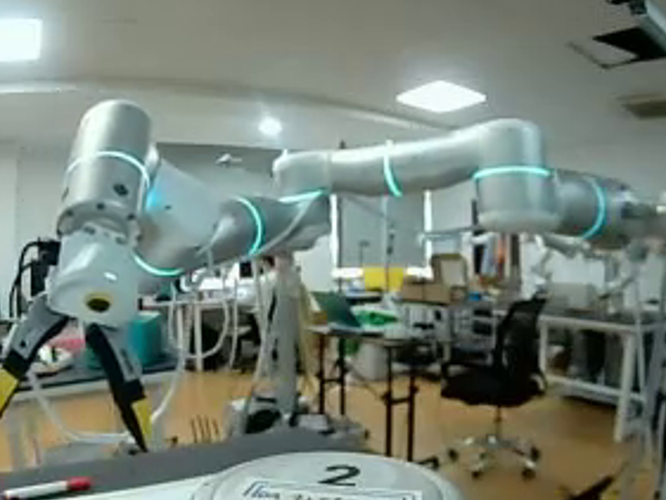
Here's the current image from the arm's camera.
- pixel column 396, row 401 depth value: 233 centimeters.
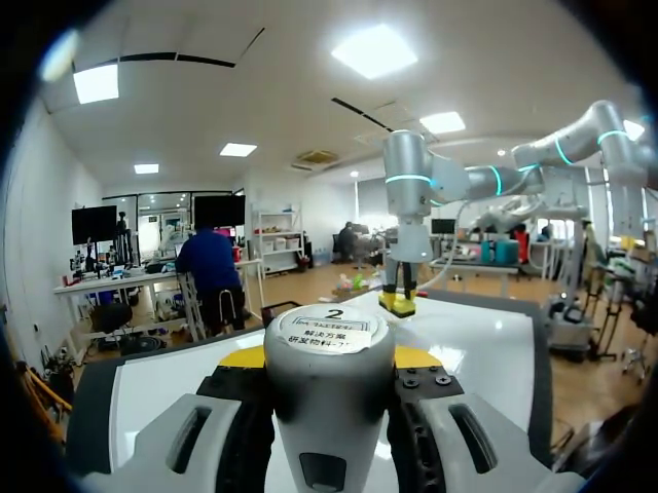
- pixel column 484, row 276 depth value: 346 centimeters.
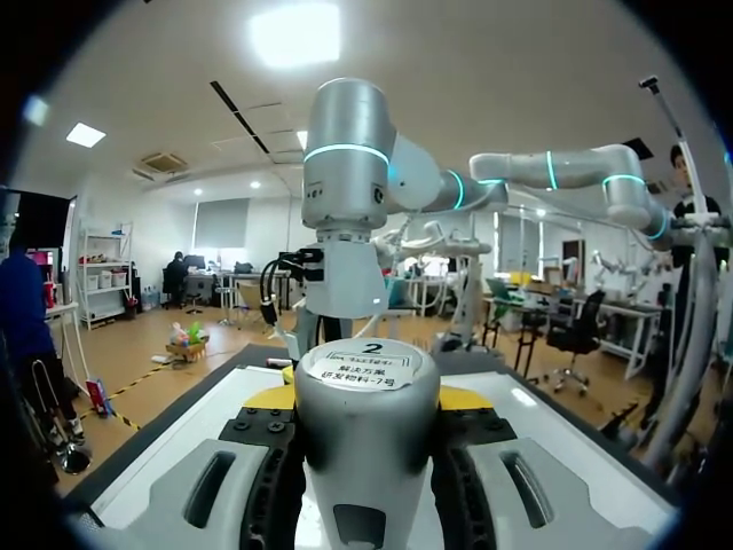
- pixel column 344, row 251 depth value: 24 centimeters.
